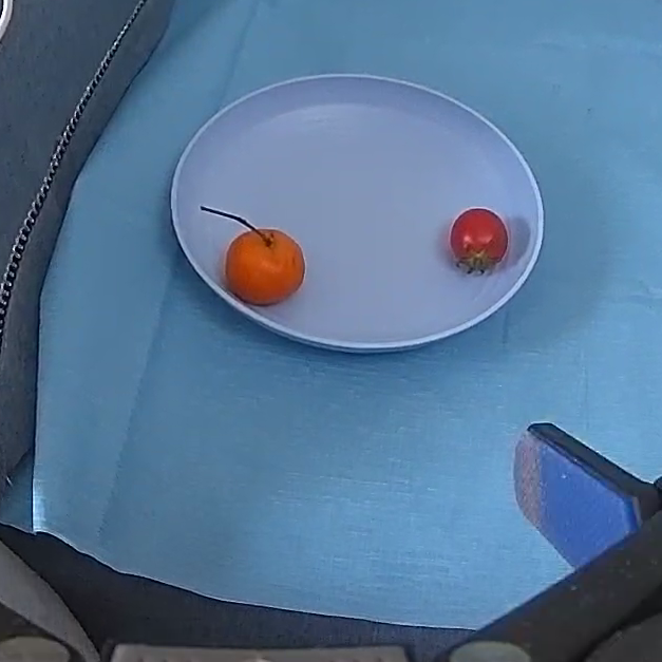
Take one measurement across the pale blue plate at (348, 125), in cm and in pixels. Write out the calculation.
Actual span ≈ 19.8 cm
Opposite edges: (171, 213), (543, 213)
Span in the image = 543 − 171 = 372 px
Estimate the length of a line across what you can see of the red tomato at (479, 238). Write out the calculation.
Actual span ≈ 3.4 cm
Opposite edges: (479, 208), (479, 273)
Span in the image = 273 − 208 = 65 px
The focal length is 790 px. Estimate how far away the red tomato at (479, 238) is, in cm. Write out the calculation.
Depth = focal length × actual span ÷ span in the image = 790 × 3.4 ÷ 65 = 41.3 cm
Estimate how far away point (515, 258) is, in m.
0.396
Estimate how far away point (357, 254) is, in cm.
41.2
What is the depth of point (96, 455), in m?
0.324
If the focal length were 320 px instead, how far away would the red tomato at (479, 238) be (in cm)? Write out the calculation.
Depth = focal length × actual span ÷ span in the image = 320 × 3.4 ÷ 65 = 16.7 cm
